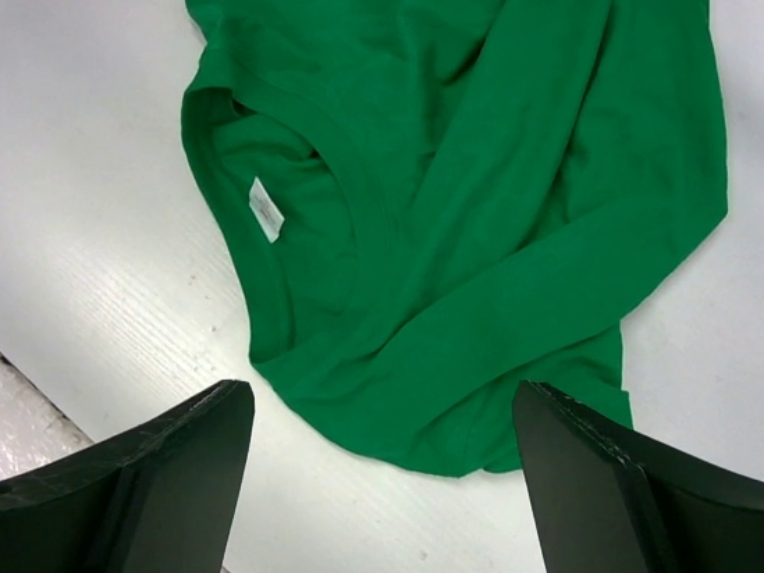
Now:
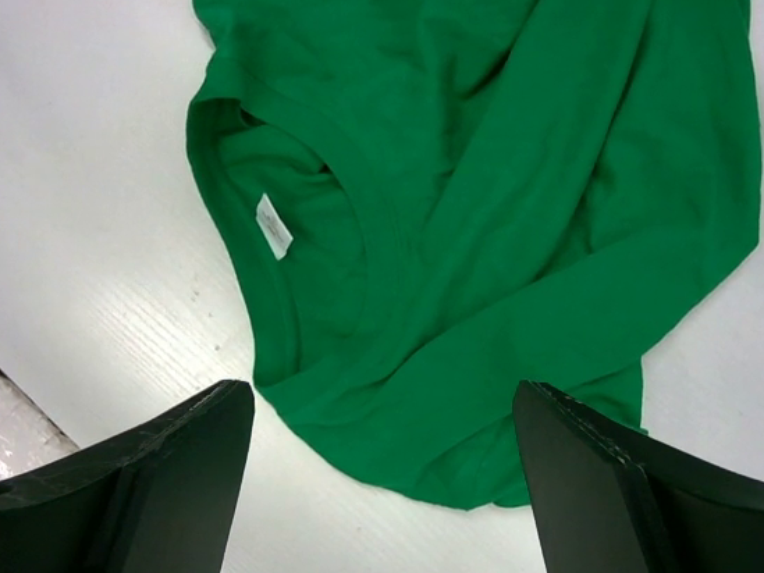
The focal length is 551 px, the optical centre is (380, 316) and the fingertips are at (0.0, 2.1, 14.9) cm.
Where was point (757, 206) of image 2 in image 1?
[724, 178]
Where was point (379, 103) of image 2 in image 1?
[364, 91]
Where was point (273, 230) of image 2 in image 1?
[266, 213]
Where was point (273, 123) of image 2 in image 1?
[264, 112]
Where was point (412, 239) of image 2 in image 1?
[399, 218]
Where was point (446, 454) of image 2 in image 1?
[436, 421]
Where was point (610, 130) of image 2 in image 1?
[581, 108]
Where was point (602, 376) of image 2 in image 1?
[583, 339]
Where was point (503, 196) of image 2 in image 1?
[483, 173]
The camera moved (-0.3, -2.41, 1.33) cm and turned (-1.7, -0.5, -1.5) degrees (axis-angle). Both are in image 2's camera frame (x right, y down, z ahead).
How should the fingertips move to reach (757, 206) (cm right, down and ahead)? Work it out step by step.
In image 1: (724, 178)
Lens distortion: small
With the camera's turn undone = (724, 178) rotated by (1.7, 0.5, 1.5) degrees = (737, 169)
Shift in y = 169 - 206 = -37 px
Pixels from centre = 169 - 316 = -147 px
Depth = (focal length * move down - pixels from centre * move ahead) / shift = (551 * (-2.41) - (-147) * 1.33) / (-37) = (-1327.91 - (-195.51)) / (-37) = -1132.4 / (-37) = 30.6 cm
Right of the camera ~ 21.3 cm
Down from the camera ~ -6.2 cm
From the fingertips = (right, down, depth) - fingertips = (21.3, -6.2, 30.6) - (0.0, 2.1, 14.9) = (21.3, -8.3, 15.7) cm
Between the fingers? no
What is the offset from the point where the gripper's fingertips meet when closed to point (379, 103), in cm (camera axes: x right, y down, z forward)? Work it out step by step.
In image 1: (364, 91)
Lens distortion: small
With the camera's turn undone = (364, 91) rotated by (1.7, 0.5, 1.5) degrees = (375, 71)
Shift in y = 71 - 103 = -32 px
Pixels from centre = 71 - 316 = -245 px
Depth = (focal length * move down - pixels from centre * move ahead) / shift = (551 * (-2.41) - (-245) * 1.33) / (-32) = (-1327.91 - (-325.85)) / (-32) = -1002.06 / (-32) = 31.3 cm
Right of the camera = (x - centre x) * depth / focal length = (379 - 380) * 31.3 / 551 = -0.1 cm
Down from the camera = (y - centre y) * depth / focal length = (103 - 316) * 31.3 / 551 = -12.1 cm
From the fingertips = (right, down, depth) - fingertips = (-0.1, -12.1, 31.3) - (0.0, 2.1, 14.9) = (-0.1, -14.2, 16.4) cm
Between the fingers? no
